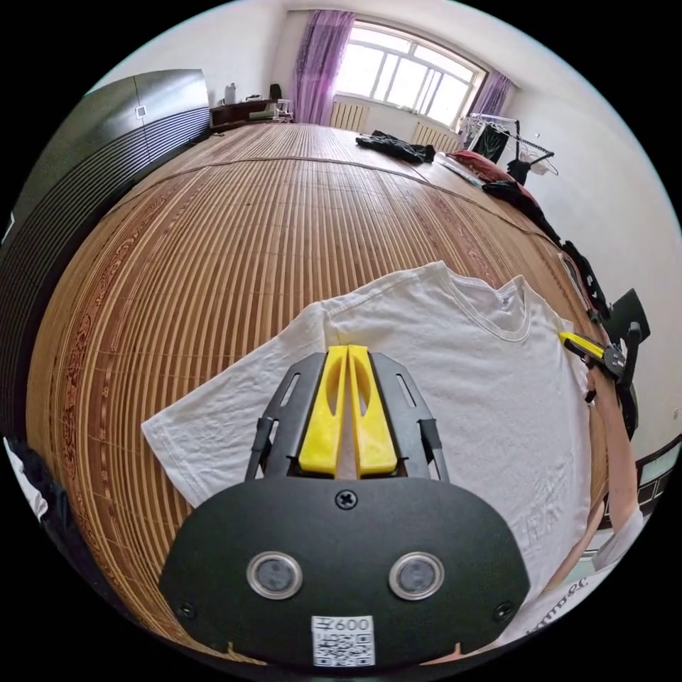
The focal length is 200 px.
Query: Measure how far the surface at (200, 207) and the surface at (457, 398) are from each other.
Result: 43.4 centimetres
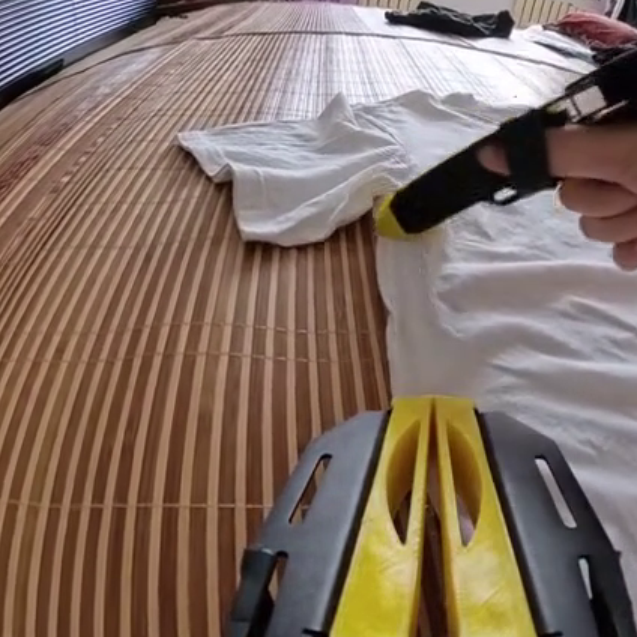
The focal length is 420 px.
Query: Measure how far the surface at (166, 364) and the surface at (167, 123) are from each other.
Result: 33.5 centimetres
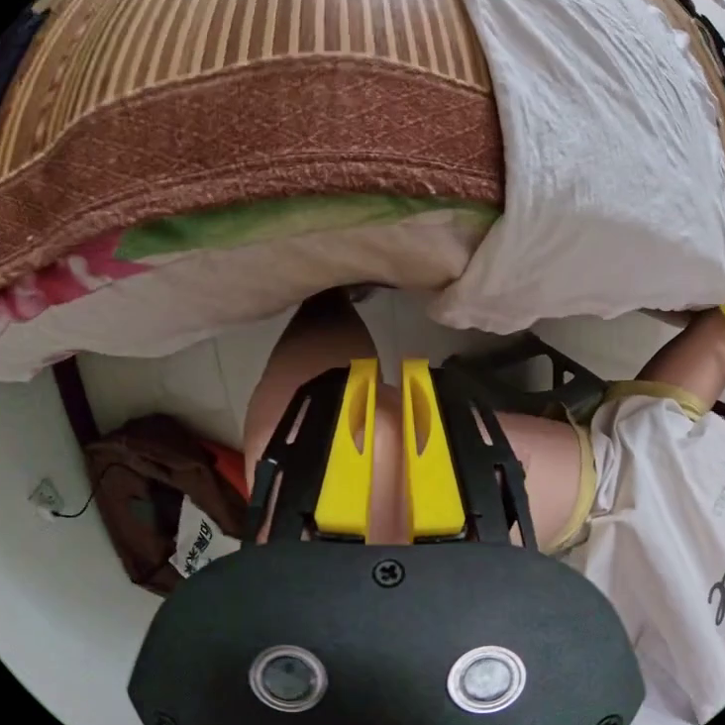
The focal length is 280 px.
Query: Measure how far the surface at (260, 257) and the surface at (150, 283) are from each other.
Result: 7.2 centimetres
